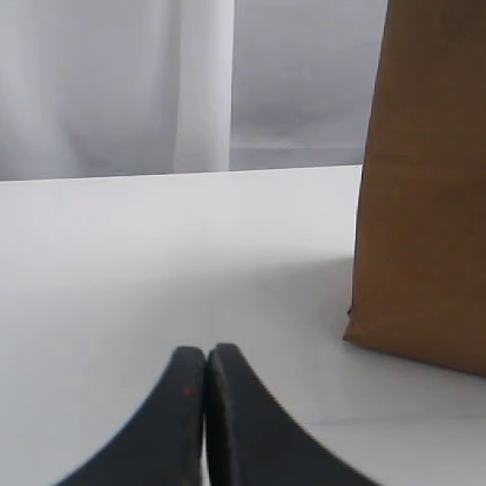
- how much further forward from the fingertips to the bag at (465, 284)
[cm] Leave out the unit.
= 21
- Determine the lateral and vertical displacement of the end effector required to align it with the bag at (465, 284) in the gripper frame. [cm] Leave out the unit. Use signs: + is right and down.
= (15, 6)
